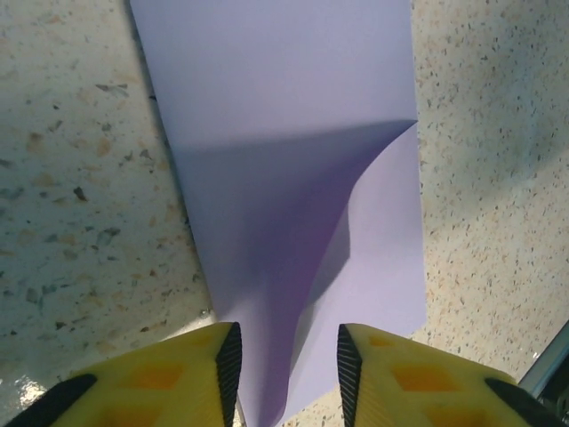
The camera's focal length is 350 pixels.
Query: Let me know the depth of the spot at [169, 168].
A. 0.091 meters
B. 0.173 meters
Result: A
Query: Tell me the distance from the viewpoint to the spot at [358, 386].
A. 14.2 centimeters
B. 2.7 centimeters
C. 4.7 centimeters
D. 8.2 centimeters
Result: D
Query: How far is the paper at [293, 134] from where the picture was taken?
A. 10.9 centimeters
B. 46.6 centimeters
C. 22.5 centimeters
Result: A
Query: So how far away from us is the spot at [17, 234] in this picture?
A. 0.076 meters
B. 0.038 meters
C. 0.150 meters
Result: A
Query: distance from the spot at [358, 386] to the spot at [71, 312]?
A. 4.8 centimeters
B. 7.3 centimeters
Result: B
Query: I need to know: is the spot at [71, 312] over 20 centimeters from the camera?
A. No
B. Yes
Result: A
